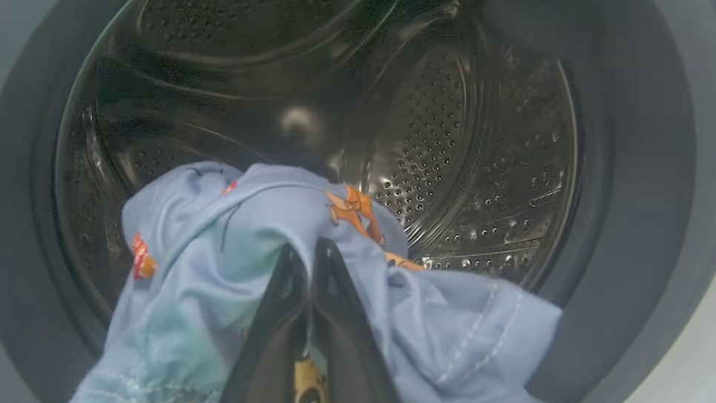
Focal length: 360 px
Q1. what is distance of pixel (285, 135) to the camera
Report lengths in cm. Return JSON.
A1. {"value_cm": 46.6}

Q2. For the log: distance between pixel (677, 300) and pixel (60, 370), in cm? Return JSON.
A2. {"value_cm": 29.0}

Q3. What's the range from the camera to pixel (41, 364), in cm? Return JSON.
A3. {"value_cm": 13.7}

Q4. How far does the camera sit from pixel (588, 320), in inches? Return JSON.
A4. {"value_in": 8.3}

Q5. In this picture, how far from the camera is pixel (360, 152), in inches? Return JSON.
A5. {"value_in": 19.2}

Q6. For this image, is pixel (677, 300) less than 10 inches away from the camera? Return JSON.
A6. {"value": true}

